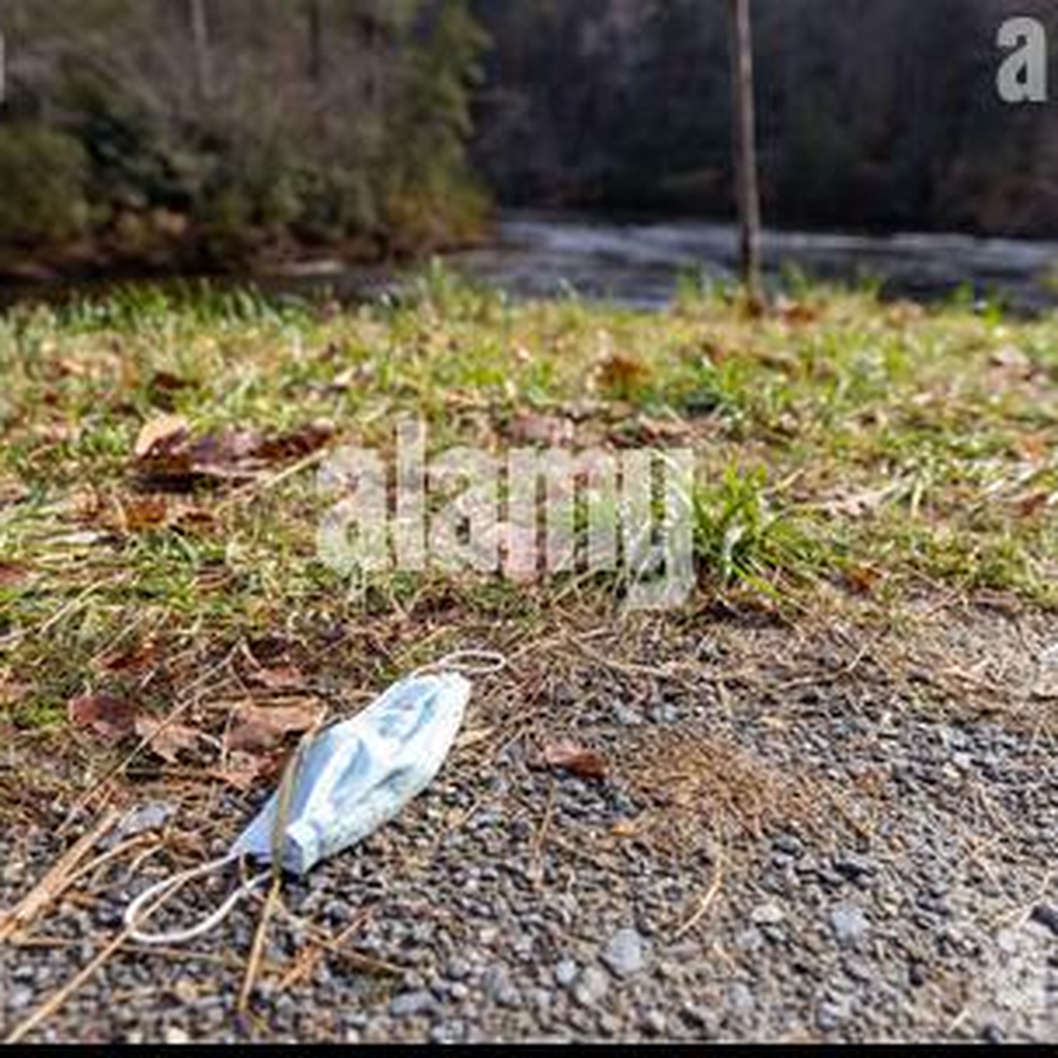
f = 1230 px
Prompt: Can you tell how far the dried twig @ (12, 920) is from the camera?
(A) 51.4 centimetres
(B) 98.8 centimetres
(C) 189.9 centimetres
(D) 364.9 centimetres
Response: (A)

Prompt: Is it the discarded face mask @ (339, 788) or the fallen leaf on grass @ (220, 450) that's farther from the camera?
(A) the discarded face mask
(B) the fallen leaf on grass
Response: (B)

